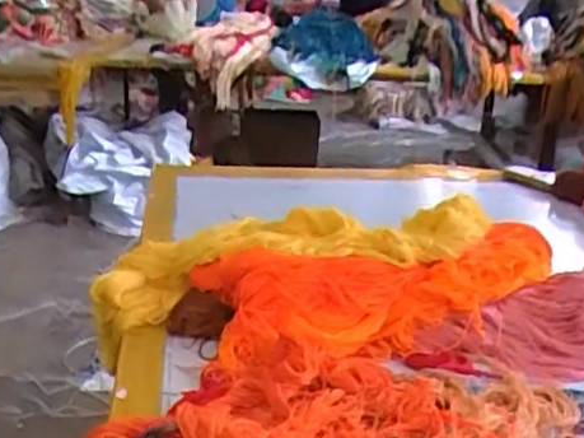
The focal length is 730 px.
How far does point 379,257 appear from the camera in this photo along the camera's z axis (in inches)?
31.18

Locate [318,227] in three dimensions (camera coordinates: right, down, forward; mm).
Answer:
(30, 9, 821)

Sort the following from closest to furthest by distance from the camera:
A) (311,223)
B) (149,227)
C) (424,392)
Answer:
1. (424,392)
2. (311,223)
3. (149,227)

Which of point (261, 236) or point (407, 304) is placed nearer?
point (407, 304)

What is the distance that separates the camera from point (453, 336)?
30.10 inches

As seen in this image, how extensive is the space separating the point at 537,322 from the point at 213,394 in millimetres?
360

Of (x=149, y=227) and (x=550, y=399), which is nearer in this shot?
(x=550, y=399)

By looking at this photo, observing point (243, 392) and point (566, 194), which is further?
point (566, 194)

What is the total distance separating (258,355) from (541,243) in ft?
1.25

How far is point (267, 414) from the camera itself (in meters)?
0.63

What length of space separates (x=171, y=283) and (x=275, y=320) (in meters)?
0.15

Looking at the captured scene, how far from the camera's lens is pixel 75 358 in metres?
2.11

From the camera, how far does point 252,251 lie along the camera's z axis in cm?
80.7

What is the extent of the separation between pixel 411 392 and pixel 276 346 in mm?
157

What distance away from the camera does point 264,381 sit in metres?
0.67

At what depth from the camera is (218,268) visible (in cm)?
80.2

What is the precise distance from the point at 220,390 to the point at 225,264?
0.17 metres

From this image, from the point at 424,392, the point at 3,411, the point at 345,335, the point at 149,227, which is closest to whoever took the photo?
the point at 424,392

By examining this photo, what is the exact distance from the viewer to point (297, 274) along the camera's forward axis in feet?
2.51

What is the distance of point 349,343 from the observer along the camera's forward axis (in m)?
0.74

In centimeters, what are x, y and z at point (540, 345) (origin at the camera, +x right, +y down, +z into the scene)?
(26.1, 13.3, 77.6)

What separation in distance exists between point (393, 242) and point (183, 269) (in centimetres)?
24.2

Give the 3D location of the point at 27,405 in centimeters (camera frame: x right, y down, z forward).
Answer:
(-66.7, 47.0, 182.6)
